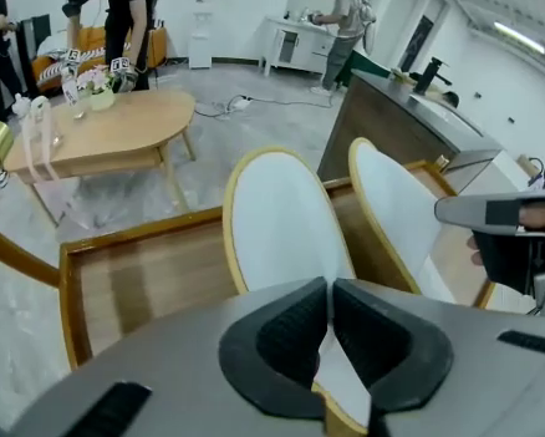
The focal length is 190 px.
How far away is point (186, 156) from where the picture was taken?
1.185 metres

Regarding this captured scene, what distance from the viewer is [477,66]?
175.2cm

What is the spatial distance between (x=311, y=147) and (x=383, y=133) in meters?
0.978

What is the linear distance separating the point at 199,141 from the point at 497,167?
228.0 cm

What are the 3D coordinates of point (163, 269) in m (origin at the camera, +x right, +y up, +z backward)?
(-0.112, -0.053, -0.191)

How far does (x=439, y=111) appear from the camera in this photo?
530 mm

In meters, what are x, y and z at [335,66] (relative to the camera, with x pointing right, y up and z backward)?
(0.668, 1.852, -1.757)

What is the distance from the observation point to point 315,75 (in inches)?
98.34

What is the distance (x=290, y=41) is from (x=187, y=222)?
2771mm

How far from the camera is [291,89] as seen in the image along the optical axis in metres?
1.999

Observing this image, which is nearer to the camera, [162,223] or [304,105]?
[162,223]

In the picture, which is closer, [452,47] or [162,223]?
[162,223]

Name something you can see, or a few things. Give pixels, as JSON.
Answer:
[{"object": "oval pale-wood table", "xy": [123, 128]}]

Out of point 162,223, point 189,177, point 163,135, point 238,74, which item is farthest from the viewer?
point 238,74

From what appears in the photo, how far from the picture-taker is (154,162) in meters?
0.687

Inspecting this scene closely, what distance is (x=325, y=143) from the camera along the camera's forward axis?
1.452m

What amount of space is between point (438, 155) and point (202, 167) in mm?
1190

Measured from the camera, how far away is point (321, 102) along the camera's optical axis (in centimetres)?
190.3
